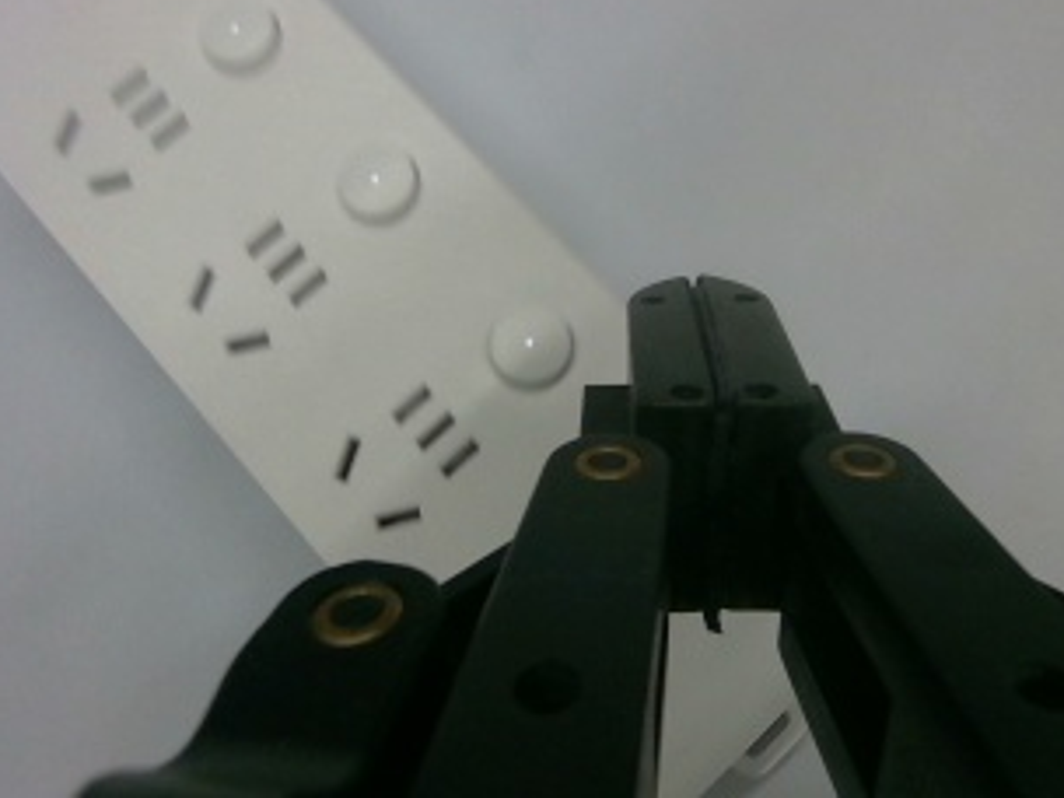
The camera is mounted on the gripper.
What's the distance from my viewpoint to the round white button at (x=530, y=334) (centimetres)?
Maybe 13.7 centimetres.
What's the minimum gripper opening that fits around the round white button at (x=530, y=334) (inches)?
Probably around 0.6 inches.
